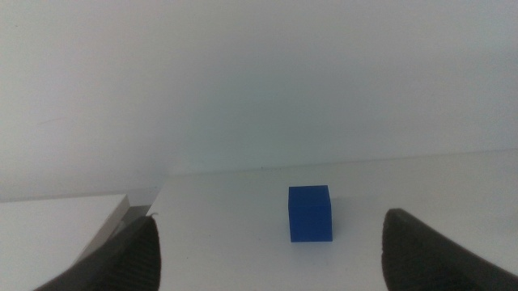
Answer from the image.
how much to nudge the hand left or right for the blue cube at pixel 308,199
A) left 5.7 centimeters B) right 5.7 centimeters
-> B
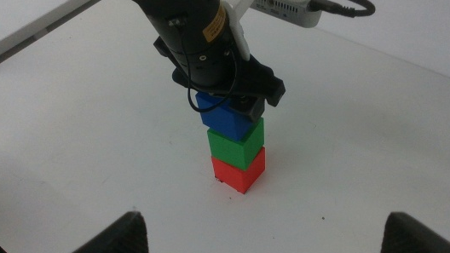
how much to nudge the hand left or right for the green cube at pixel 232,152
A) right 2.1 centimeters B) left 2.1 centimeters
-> B
